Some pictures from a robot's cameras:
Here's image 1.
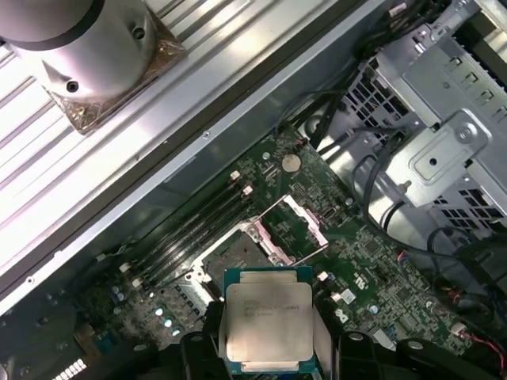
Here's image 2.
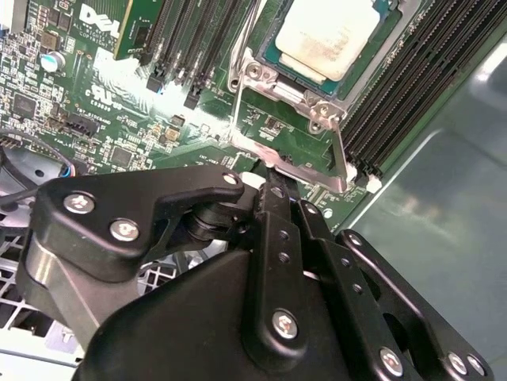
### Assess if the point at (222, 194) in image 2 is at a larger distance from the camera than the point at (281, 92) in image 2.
No

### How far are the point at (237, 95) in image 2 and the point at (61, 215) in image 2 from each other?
Roughly 133 millimetres in a straight line.

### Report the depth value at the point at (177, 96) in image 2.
180 millimetres or so.

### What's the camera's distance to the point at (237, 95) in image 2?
It's about 179 millimetres away.

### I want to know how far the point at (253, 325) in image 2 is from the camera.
It's about 60 millimetres away.

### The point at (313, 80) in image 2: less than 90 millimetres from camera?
No

